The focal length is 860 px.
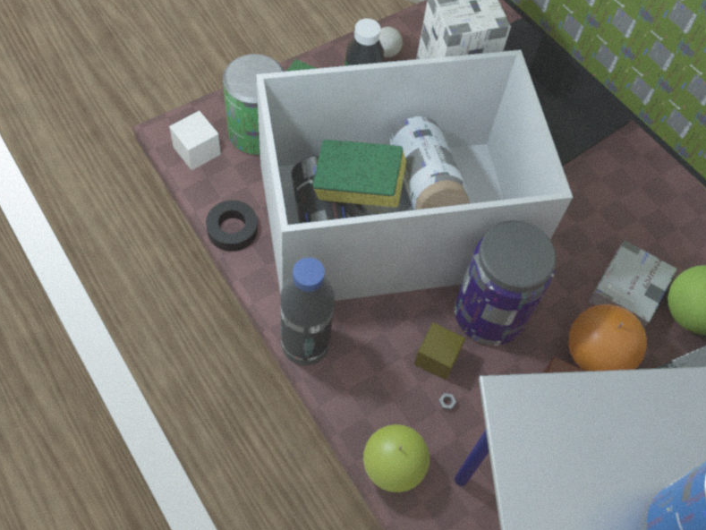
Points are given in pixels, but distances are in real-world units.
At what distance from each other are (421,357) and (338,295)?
12.3 cm

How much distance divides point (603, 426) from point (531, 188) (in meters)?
0.371

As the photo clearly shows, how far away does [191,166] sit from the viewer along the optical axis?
1059mm

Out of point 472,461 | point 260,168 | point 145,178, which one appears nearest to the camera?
point 472,461

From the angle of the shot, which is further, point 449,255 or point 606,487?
point 449,255

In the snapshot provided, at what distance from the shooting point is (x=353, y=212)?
1036 millimetres

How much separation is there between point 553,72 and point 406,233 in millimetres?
389

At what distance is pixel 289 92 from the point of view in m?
0.955

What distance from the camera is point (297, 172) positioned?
1.014m

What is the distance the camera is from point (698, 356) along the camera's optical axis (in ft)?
2.974

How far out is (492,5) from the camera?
0.969 m

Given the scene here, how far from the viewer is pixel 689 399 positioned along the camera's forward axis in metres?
0.684

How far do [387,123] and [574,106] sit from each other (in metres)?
0.278

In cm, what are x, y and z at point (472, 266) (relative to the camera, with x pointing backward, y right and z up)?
(-89.1, 12.5, -0.1)

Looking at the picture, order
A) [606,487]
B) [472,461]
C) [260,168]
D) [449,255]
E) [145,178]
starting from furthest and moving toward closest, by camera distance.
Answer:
[145,178], [260,168], [449,255], [472,461], [606,487]

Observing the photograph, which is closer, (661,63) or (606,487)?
(606,487)

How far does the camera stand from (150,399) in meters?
1.743

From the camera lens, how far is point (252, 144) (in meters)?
1.061

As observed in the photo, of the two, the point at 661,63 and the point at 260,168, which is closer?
the point at 661,63

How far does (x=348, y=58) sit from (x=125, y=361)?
0.972 metres

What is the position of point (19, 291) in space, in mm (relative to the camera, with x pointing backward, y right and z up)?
(-1838, -716, -57)

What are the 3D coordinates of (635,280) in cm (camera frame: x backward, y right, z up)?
(-100.2, 33.0, -1.8)

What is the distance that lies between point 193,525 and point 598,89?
90.1 centimetres
